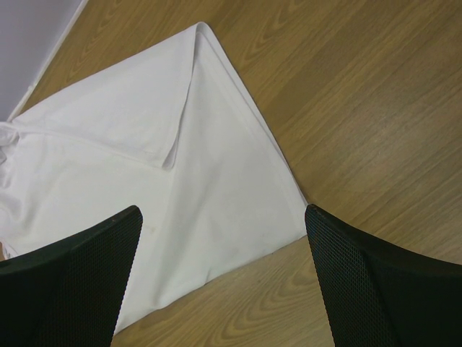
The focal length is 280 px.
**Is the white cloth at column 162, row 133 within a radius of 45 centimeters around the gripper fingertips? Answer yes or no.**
Yes

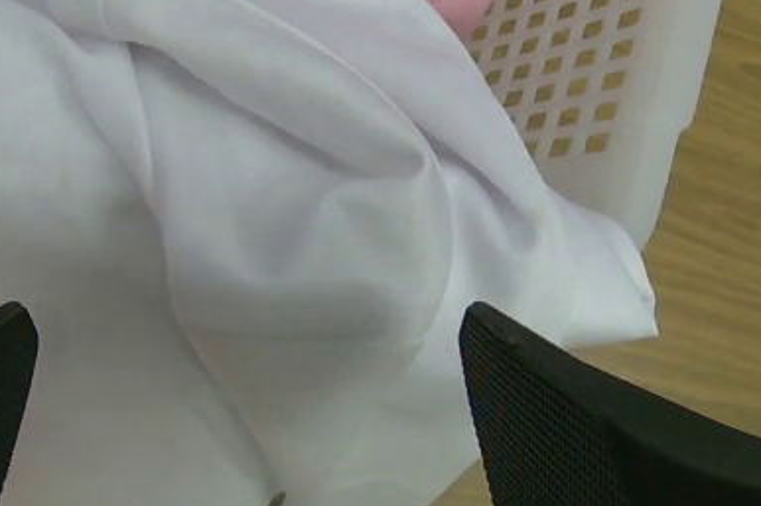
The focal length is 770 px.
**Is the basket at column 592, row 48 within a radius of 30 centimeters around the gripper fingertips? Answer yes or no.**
Yes

